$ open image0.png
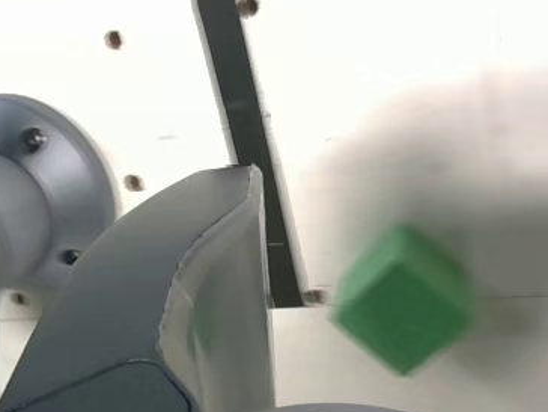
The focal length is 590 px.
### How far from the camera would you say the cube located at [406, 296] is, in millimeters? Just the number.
228

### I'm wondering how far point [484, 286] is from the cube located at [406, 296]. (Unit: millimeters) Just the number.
53

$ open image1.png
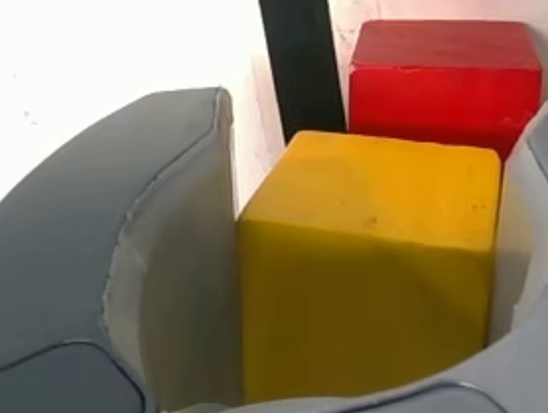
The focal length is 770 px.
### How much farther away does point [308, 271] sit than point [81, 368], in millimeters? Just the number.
52

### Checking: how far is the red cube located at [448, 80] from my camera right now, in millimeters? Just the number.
162

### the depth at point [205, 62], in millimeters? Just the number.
212

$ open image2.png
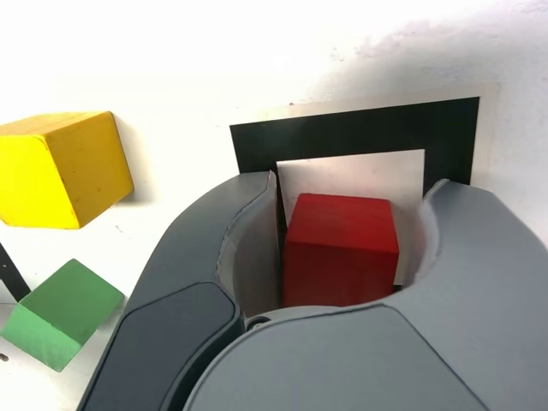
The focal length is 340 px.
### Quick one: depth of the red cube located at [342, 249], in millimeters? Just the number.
115

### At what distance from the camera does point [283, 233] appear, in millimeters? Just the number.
163

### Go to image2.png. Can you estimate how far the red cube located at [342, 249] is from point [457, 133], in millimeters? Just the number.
65

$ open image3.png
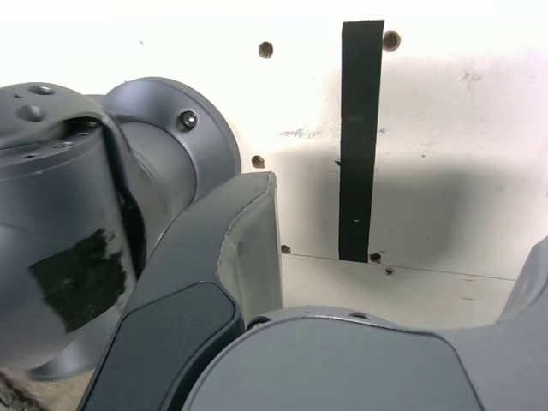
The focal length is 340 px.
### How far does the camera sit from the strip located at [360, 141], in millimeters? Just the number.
192

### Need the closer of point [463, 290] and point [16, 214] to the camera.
point [16, 214]

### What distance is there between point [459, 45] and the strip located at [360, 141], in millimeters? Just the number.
65

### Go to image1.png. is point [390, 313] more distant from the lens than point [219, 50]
nope

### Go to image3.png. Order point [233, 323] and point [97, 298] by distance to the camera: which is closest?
point [233, 323]

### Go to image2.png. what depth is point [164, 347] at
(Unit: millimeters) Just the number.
63

